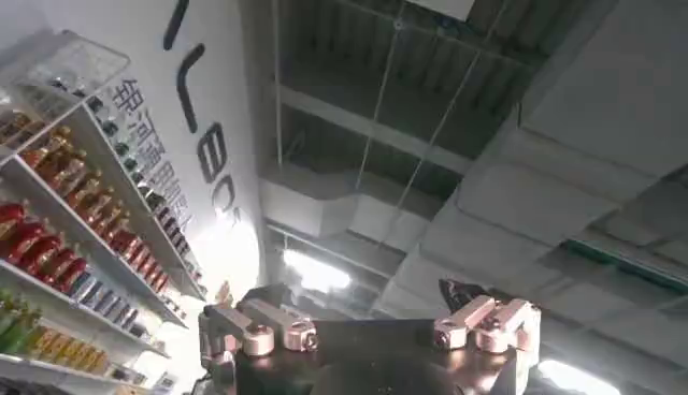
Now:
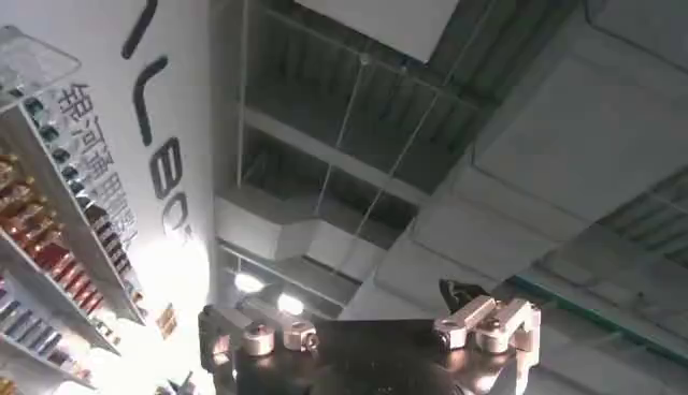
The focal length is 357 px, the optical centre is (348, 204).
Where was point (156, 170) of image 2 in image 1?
[203, 155]
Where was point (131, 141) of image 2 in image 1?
[179, 129]
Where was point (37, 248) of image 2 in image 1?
[110, 235]
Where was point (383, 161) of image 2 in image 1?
[422, 130]
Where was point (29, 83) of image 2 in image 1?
[89, 83]
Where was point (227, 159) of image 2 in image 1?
[267, 140]
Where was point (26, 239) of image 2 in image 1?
[101, 227]
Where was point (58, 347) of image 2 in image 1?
[136, 321]
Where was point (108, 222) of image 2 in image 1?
[165, 208]
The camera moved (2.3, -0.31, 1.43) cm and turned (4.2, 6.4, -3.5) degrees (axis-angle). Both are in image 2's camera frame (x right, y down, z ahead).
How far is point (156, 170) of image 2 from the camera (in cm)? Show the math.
Match in image 1: (203, 155)
Lens distortion: small
Corrected for the turn = (203, 155) rotated by (-4.2, -6.4, 3.5) degrees = (158, 169)
Disparity in x = 158 - 156 = 2 px, too small to triangulate
Estimated depth ~ 344.1 cm
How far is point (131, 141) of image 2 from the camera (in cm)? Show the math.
Match in image 1: (179, 129)
Lens distortion: small
Corrected for the turn = (179, 129) rotated by (-4.2, -6.4, 3.5) degrees = (135, 140)
Disparity in x = 135 - 131 = 4 px, too small to triangulate
Estimated depth ~ 279.1 cm
